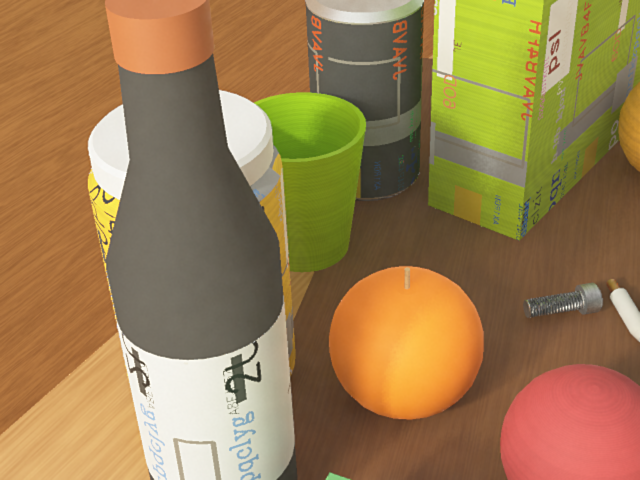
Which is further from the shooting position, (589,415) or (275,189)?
(275,189)

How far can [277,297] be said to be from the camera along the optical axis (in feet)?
1.150

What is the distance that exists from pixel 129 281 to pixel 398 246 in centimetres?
26.7

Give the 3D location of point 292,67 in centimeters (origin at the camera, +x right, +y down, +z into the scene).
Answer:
(-3.0, -18.7, 109.8)

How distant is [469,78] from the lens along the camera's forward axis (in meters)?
0.538

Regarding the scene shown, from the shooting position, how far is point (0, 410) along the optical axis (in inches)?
33.75

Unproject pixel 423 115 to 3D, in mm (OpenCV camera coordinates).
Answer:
(71, -85, 691)

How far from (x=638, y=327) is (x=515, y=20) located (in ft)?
0.538

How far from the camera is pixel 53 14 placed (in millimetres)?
775

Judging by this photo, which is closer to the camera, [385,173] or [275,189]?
[275,189]

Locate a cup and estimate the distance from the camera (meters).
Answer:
[318, 178], 0.513 meters

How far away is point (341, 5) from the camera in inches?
21.53

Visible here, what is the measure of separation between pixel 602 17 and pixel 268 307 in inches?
12.15

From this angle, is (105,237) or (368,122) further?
(368,122)

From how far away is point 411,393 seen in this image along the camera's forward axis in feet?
1.421

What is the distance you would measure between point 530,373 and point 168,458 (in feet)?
0.643

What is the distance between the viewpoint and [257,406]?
0.363 metres

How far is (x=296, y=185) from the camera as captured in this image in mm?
514

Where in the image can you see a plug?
(625, 307)
